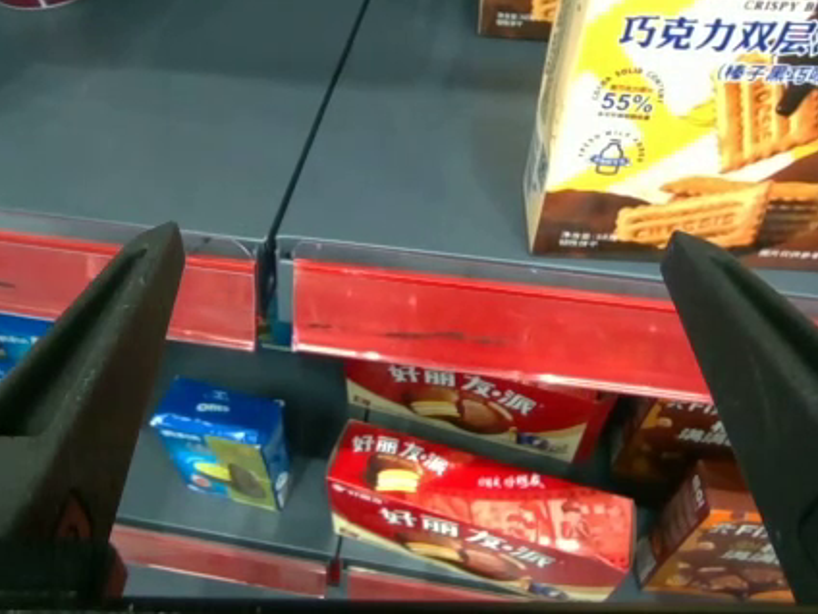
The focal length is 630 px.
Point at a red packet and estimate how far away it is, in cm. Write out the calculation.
Position in the image: (485, 497)
Edges: (329, 476), (632, 561)
Size in pixels = √((632 - 329)² + (561 - 476)²) = 315 px
Actual size ≈ 24.3 cm
Depth = focal length × actual size / size in pixels = 630 × 24.3 / 315 = 48.6 cm
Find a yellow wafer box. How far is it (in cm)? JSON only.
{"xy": [736, 83], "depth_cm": 19.4}
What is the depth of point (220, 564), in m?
0.609
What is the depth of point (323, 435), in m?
0.652
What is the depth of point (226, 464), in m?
0.569
